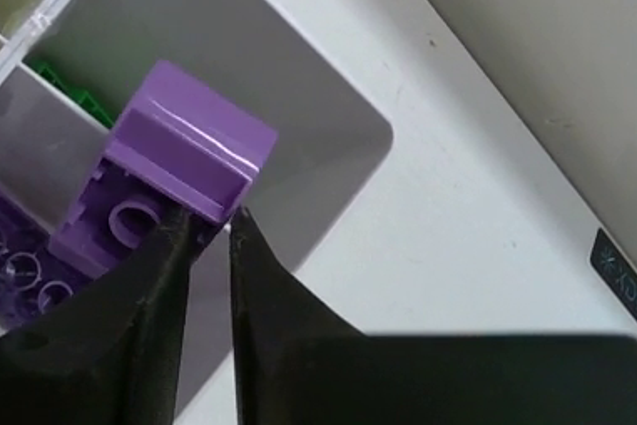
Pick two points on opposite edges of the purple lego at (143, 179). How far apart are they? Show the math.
Physical span ≈ 3.0 cm
Opposite edges: (102, 153), (219, 227)
Span in pixels = √((219 − 102)² + (227 − 153)²) = 138 px
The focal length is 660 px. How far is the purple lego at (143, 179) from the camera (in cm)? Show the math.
Distance from the camera = focal length × physical span ÷ span in pixels = 660 × 3.0 ÷ 138 = 14.3 cm
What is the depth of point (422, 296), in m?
0.37
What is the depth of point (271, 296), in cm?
9.4
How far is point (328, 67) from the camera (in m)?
0.18
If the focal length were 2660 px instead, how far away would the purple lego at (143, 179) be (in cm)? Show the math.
Distance from the camera = focal length × physical span ÷ span in pixels = 2660 × 3.0 ÷ 138 = 57.8 cm
